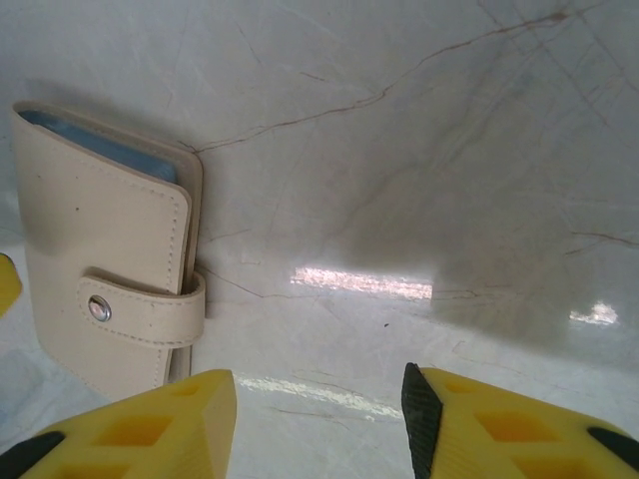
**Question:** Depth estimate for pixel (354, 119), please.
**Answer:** 3.8 inches

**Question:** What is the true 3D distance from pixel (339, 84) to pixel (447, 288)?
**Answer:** 2.3 inches

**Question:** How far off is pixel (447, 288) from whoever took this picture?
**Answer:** 4.1 inches

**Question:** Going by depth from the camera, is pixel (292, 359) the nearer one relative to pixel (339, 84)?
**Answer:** No

